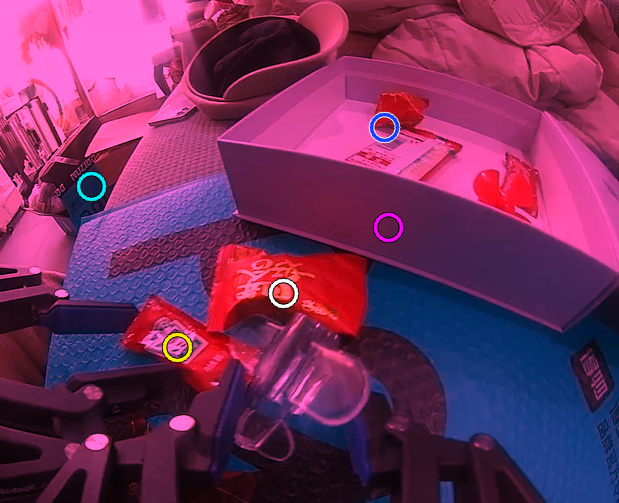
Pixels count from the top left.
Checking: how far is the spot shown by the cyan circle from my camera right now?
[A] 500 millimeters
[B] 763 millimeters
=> B
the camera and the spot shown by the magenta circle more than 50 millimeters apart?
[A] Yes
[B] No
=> A
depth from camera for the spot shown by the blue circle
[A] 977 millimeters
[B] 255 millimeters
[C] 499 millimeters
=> B
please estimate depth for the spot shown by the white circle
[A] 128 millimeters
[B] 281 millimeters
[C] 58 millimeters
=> A
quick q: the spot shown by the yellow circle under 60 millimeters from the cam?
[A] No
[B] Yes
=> A
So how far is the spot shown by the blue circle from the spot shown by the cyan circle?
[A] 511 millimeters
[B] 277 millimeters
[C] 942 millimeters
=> C
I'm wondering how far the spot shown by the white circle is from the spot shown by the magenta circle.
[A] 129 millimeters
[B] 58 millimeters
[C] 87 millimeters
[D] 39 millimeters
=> B
